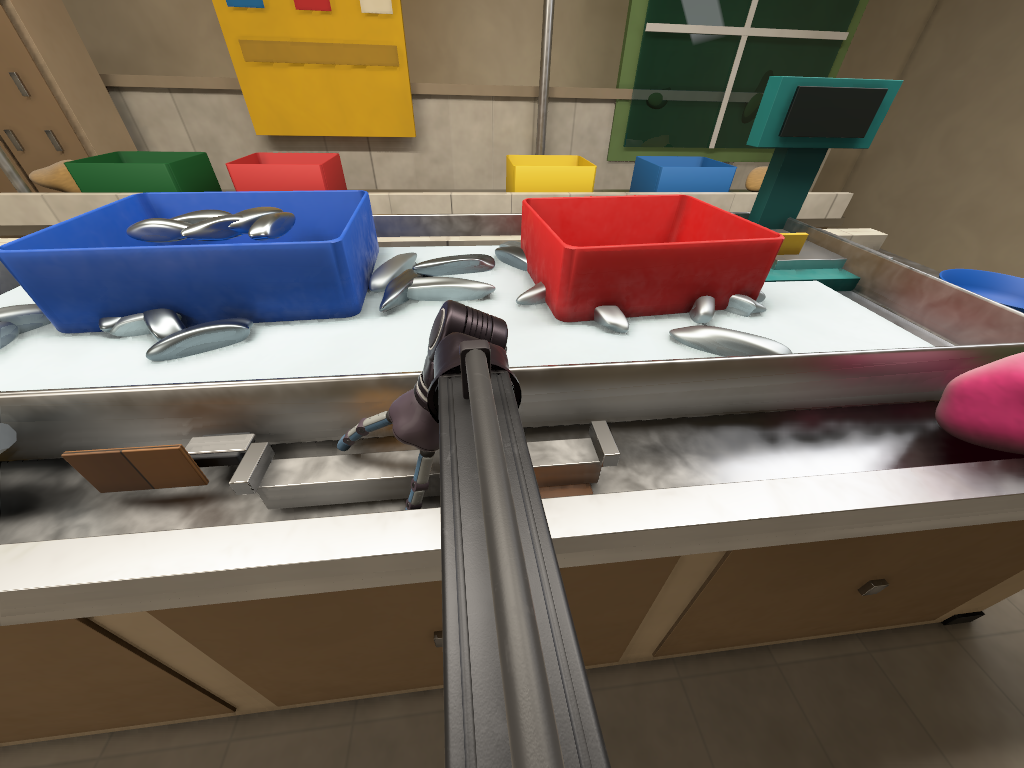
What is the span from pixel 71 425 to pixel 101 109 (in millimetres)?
3052

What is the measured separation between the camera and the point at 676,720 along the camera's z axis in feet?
3.327

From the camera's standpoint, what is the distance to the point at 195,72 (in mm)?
3031

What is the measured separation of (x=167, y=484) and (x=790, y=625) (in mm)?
1431

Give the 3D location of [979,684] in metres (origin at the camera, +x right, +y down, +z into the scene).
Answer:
(1.337, 0.860, 1.091)

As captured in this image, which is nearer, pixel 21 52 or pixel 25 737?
pixel 25 737

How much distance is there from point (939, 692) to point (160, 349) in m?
2.105

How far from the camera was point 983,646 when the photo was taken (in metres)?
1.167

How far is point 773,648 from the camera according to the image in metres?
1.150

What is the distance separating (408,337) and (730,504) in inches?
25.26

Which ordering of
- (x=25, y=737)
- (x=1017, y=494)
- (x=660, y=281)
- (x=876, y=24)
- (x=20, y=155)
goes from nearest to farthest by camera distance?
(x=1017, y=494) < (x=660, y=281) < (x=25, y=737) < (x=20, y=155) < (x=876, y=24)

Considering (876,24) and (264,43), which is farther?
(876,24)

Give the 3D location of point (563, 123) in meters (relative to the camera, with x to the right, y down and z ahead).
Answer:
(0.382, -1.932, 2.829)

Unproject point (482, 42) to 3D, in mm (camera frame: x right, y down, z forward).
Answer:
(-241, -2786, 3113)

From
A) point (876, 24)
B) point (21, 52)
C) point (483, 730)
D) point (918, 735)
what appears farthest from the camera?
point (876, 24)

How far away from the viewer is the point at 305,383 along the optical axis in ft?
1.842

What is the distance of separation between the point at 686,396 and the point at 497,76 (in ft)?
12.232

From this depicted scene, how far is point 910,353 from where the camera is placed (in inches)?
26.18

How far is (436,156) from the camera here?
286.8 cm

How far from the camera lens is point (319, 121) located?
2556 mm

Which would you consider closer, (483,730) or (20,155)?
(483,730)

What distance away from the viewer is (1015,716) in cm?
103.7

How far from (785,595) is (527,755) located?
1.076 meters
